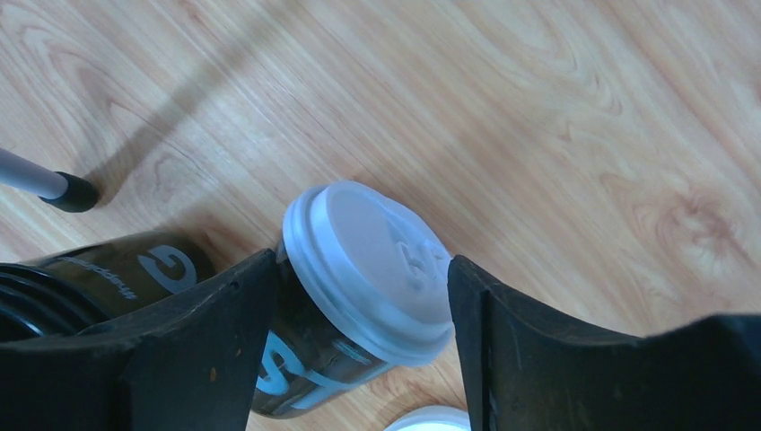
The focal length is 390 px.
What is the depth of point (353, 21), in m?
0.191
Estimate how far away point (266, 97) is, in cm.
20.3
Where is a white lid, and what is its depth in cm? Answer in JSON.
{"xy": [368, 256], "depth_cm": 14.6}
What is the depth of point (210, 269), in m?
0.215
